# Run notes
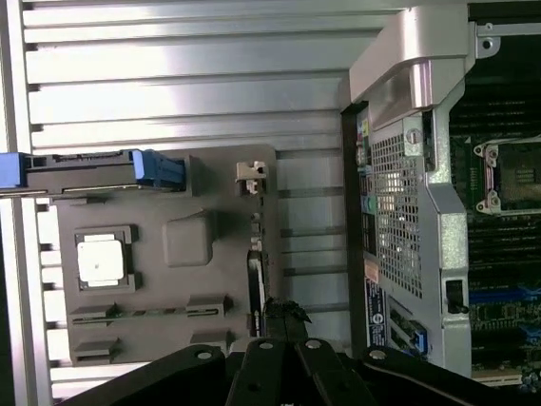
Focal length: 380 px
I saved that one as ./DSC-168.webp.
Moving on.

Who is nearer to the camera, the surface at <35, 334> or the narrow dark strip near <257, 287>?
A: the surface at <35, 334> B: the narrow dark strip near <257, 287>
B
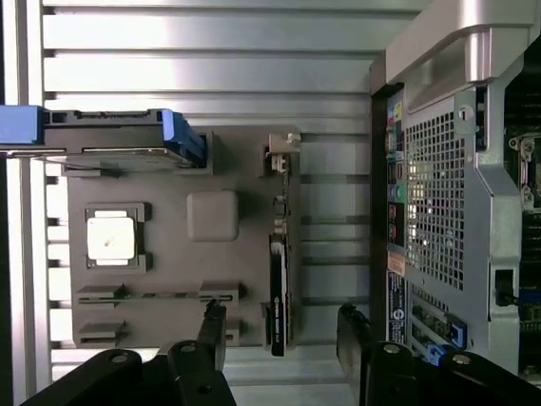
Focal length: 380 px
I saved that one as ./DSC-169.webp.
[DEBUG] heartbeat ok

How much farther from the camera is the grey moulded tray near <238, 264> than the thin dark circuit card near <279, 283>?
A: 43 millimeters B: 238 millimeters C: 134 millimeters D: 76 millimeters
D
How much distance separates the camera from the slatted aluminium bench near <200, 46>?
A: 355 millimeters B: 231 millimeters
A
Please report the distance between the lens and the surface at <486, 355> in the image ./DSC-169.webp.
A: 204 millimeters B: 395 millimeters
A
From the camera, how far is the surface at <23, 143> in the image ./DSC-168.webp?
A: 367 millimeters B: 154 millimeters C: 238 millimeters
A
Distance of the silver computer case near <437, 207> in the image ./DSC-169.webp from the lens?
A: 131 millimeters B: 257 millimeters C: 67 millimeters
B
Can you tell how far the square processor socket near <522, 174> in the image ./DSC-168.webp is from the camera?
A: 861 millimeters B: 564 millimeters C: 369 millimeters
C
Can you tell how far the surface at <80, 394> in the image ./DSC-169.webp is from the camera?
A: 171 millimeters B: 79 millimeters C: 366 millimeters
B
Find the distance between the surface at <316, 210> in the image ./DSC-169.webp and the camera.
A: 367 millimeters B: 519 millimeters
A
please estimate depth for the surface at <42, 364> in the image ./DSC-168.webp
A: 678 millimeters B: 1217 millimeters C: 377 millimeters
C
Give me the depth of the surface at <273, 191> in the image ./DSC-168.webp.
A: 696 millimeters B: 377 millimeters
B
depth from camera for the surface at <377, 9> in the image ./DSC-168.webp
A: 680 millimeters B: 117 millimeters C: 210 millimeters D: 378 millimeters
D
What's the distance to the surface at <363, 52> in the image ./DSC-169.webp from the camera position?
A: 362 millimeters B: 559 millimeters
A
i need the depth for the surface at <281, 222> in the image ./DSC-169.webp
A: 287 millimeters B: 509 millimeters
A
